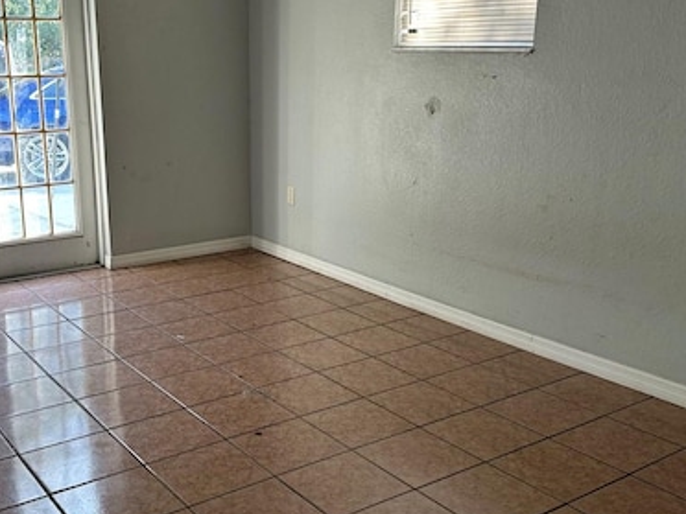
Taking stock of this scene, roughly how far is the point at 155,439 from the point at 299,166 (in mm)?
2492

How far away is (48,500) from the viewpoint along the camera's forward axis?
247cm

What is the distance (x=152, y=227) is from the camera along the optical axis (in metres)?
5.12

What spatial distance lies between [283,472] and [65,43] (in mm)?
3105

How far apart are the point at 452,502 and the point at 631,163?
1.53 meters

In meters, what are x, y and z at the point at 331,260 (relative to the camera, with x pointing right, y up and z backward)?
(-0.08, -0.02, -4.93)

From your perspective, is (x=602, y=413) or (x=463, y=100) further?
(x=463, y=100)

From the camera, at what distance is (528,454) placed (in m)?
2.87

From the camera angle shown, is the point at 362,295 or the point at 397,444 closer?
the point at 397,444

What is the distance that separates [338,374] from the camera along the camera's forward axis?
3492 mm

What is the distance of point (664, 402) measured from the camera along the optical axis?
3.30 metres

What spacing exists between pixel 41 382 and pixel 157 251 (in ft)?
6.41

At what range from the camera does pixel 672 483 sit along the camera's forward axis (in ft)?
8.90

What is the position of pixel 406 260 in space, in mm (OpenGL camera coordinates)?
(328, -20, -4399)

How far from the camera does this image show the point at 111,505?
245cm

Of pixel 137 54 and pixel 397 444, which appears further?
pixel 137 54

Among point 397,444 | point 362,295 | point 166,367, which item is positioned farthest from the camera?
point 362,295

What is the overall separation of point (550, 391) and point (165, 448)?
1.55 meters

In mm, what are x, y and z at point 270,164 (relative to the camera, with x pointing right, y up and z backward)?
(-469, 589, -5283)

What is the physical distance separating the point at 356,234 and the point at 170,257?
4.28 ft

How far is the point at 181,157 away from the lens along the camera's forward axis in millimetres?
5139

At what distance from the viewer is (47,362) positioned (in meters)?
3.52

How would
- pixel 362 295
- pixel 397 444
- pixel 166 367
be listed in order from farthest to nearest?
pixel 362 295 → pixel 166 367 → pixel 397 444
